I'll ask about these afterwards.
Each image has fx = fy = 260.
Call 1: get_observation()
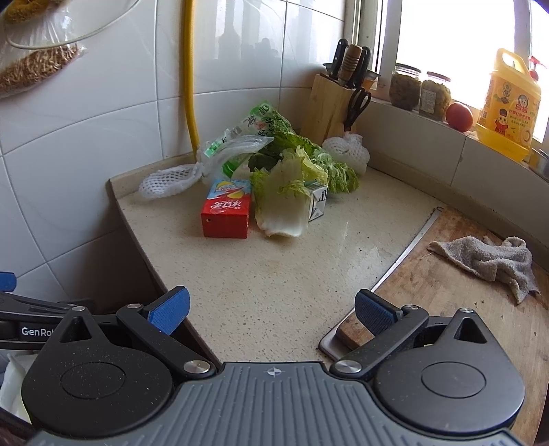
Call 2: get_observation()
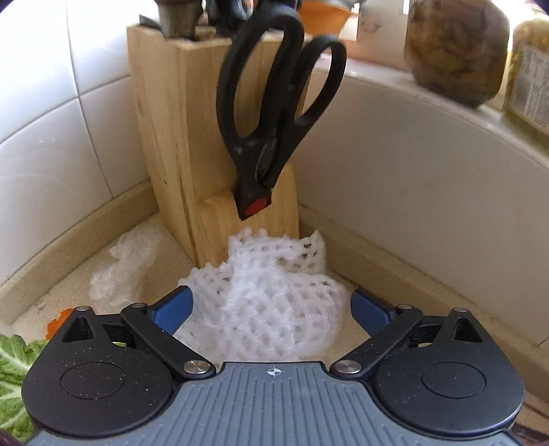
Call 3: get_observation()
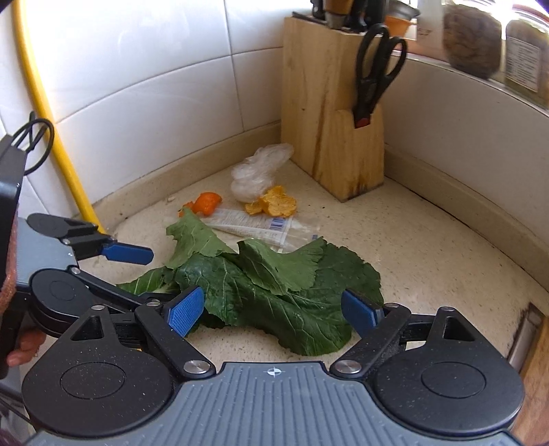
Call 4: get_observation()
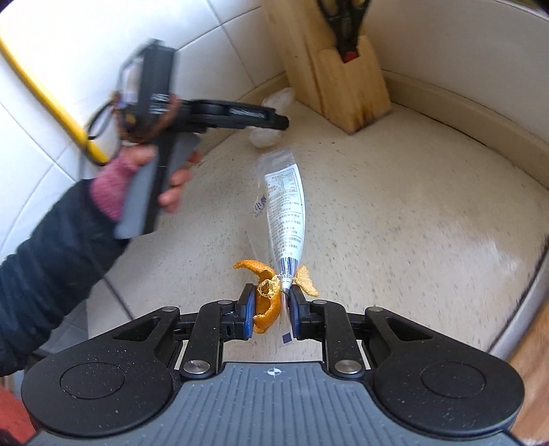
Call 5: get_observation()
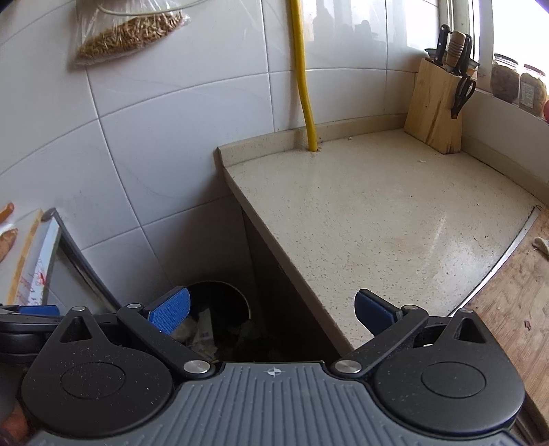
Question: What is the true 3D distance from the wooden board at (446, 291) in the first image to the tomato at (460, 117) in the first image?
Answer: about 414 mm

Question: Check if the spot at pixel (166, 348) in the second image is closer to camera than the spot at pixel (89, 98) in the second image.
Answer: yes

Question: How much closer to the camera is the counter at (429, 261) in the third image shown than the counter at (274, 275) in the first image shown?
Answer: 69 mm

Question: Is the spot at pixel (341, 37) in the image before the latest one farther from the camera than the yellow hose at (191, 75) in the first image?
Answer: no

